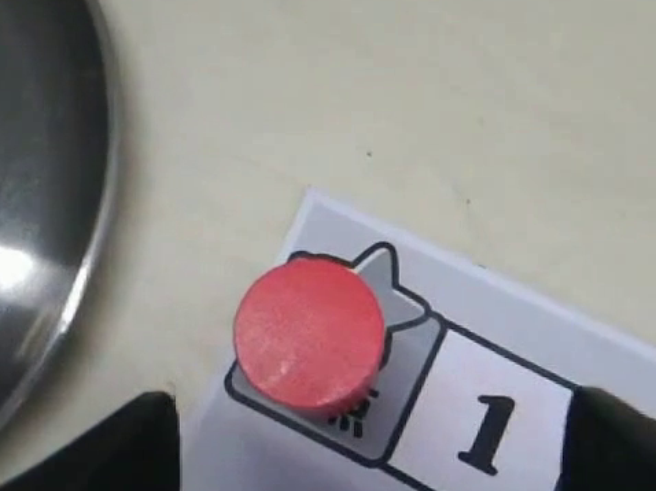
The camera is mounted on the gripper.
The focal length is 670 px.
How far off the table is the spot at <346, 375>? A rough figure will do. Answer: About 5 centimetres.
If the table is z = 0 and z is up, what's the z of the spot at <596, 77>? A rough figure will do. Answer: About 0 centimetres.
